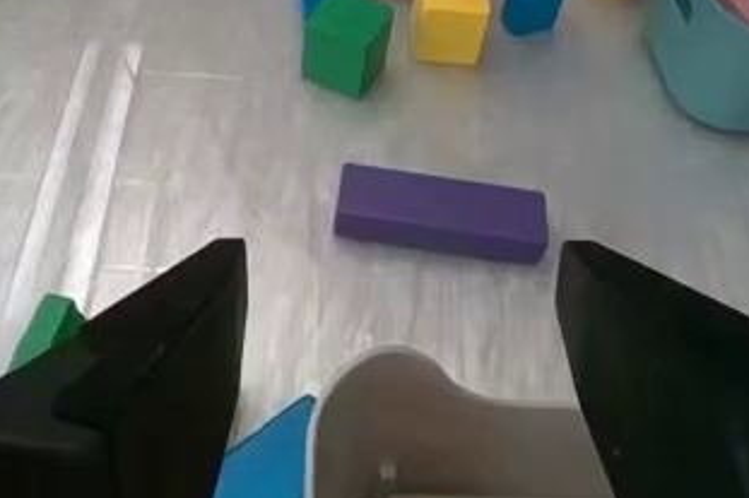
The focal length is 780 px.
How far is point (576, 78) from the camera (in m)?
0.357
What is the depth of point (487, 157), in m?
0.320
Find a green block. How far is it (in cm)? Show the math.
Pixel: (352, 18)
Endpoints: (306, 35), (386, 51)
Size in pixels = √((386 - 306)² + (51 - 35)²) = 82 px
Real size ≈ 3.5 cm
Distance from the camera = focal length · real size / size in pixels = 780 · 3.5 / 82 = 33.3 cm
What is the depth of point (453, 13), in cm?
33.6
